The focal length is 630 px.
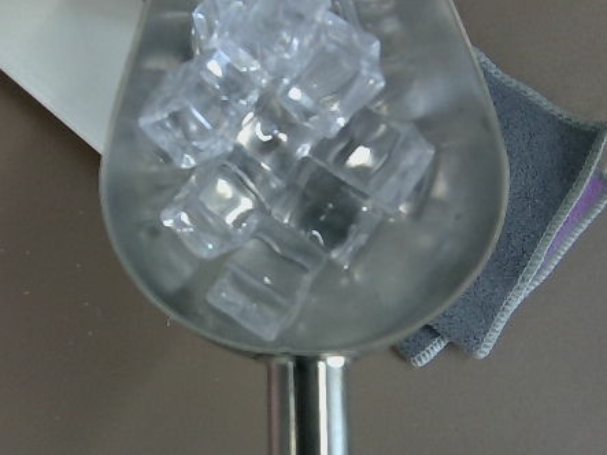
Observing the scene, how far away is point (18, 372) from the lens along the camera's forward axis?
11.63 inches

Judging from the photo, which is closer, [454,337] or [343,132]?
[343,132]

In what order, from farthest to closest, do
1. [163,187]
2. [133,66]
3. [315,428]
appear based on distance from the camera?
1. [133,66]
2. [163,187]
3. [315,428]

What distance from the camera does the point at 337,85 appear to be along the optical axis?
0.567ft

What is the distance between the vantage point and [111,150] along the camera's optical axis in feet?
0.515

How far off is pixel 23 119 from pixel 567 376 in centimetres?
29.4

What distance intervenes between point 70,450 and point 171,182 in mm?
199

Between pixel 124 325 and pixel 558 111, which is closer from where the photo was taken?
pixel 124 325

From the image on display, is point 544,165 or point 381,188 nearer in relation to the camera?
point 381,188

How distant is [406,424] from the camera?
1.010 ft

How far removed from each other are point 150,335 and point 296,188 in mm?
172

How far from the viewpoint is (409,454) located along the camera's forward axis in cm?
30.7

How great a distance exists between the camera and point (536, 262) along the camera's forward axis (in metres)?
0.314

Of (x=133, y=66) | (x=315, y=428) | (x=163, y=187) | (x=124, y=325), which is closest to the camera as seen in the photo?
(x=315, y=428)

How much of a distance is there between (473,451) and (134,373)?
0.167m

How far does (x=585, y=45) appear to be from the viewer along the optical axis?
0.331 meters

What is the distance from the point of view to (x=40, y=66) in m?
0.304

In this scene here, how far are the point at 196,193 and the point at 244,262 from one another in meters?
0.022

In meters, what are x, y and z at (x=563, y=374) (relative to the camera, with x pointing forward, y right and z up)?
(0.316, 0.125, -0.071)

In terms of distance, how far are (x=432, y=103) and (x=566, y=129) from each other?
0.457 feet

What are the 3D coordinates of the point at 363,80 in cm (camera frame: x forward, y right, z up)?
(17.7, 1.6, 4.1)

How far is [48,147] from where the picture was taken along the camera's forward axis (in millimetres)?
305

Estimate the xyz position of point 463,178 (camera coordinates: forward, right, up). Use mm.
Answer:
(223, 55, 17)
